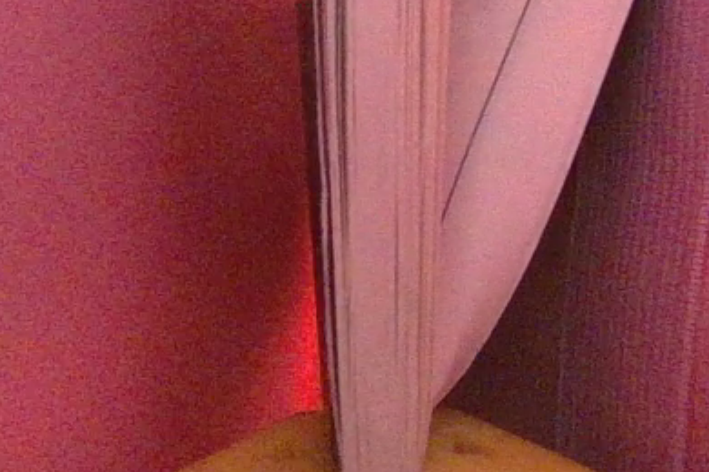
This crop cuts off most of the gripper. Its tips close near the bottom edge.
> You're looking through the wrist camera. How would you move to aim straight at the thin book at <388, 106>?
right: 0.001 m and up: 0.050 m
